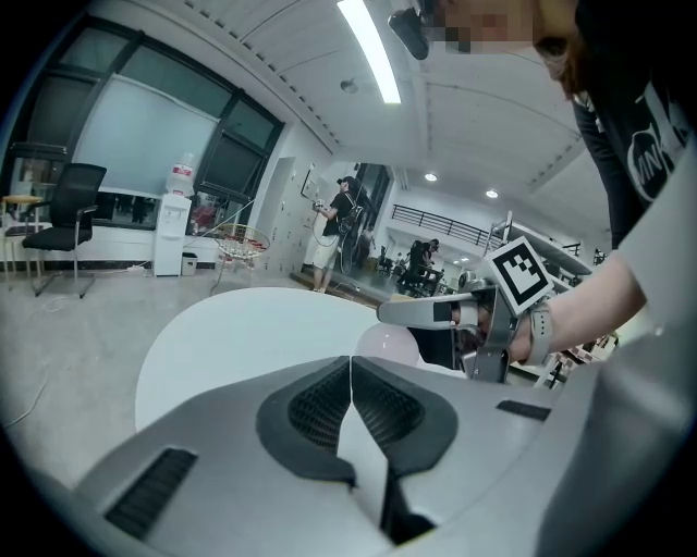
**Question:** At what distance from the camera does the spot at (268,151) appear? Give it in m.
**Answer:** Approx. 2.156 metres.

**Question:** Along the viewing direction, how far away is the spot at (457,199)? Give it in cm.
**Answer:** Approx. 393.7 centimetres.

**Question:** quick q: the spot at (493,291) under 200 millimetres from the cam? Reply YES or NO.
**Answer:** YES.

